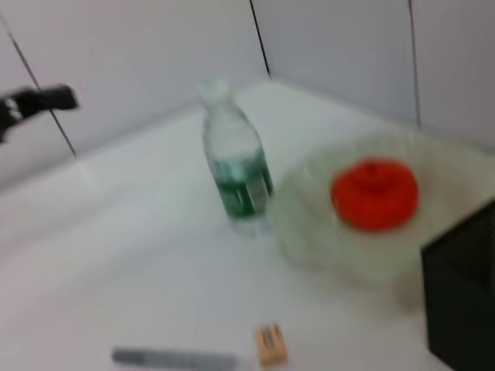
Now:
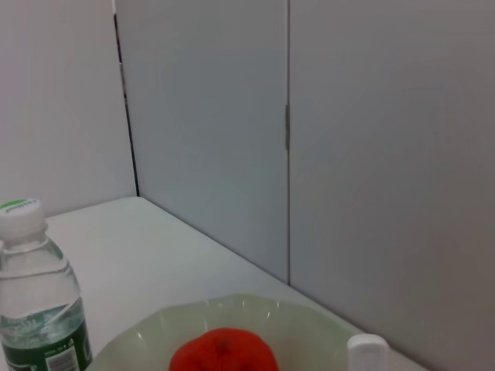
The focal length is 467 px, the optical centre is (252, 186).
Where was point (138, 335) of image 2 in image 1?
[304, 168]
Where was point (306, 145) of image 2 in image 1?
out of view
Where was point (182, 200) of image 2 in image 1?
[311, 69]
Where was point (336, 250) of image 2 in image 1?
[461, 84]
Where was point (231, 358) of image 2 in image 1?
[379, 172]
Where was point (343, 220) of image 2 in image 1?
[467, 56]
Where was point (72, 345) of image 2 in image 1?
[261, 177]
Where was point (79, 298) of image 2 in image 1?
[260, 146]
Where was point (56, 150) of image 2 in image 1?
[197, 44]
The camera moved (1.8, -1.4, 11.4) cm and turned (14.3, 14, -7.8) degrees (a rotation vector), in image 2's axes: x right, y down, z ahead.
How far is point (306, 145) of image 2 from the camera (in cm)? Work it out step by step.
In image 1: out of view, so can't triangulate
Estimated depth ~ 45.4 cm
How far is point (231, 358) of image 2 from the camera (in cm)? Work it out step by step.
In image 1: (379, 172)
Lens distortion: small
With the camera's turn undone = (379, 172) rotated by (-14.3, -14, 7.8) degrees = (256, 299)
Parallax in y = 299 - 358 = -59 px
Pixels from centre = 299 - 186 = 113 px
Depth = (focal length * move down - pixels from centre * move ahead) / parallax = (467 * (-1.4) - 113 * 11.4) / (-59) = (-653.8 - 1288.2) / (-59) = -1942 / (-59) = 32.9 cm
